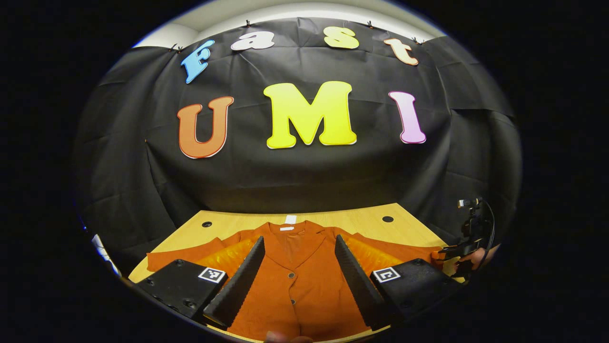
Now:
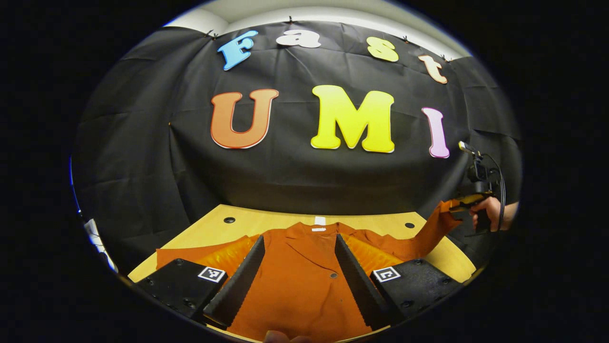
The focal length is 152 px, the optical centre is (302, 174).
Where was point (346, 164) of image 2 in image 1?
[306, 161]
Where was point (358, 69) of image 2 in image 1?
[313, 62]
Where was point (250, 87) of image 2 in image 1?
[210, 97]
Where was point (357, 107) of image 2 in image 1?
[310, 102]
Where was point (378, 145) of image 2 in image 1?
[337, 138]
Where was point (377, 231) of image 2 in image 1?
[346, 228]
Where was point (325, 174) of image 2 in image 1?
[285, 173]
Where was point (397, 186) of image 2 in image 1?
[368, 178]
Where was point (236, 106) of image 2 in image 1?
[197, 118]
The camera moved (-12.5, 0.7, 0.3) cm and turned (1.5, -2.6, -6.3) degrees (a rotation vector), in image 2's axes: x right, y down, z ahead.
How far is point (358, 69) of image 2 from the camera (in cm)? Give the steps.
In image 1: (313, 62)
Lens distortion: too large to triangulate
Estimated depth ≈ 47.6 cm
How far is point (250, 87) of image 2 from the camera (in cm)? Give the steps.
In image 1: (210, 97)
Lens distortion: too large to triangulate
Estimated depth ≈ 52.9 cm
